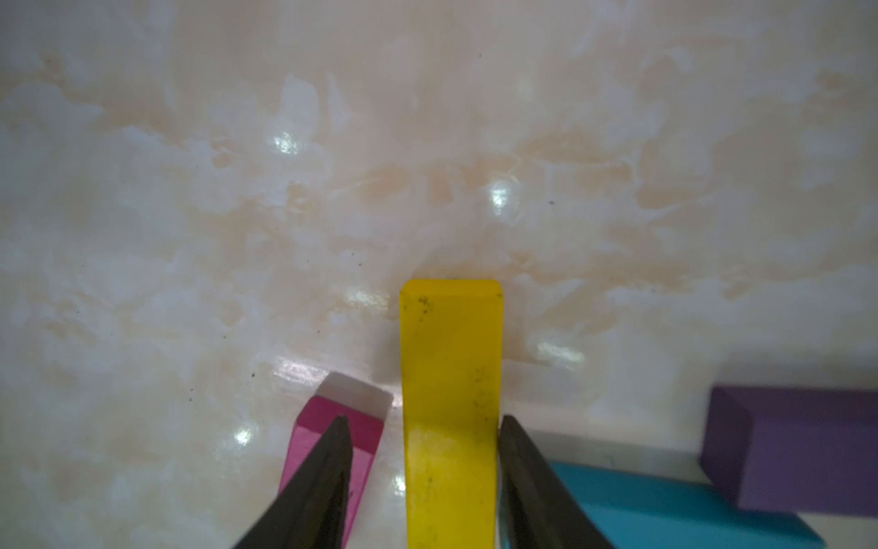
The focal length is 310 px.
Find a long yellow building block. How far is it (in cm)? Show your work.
Pixel: (449, 311)
Edges: (404, 414), (498, 414)
Size in the image = 498 − 404 = 94 px
Real size ≈ 2.7 cm
Depth = focal length × real size / size in the image = 310 × 2.7 / 94 = 8.9 cm
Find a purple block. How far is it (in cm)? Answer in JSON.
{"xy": [791, 443], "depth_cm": 8.6}
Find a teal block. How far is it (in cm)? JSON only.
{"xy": [647, 511], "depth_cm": 9.5}
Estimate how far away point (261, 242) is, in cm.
10.5
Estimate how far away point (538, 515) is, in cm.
6.4
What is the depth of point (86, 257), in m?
0.114
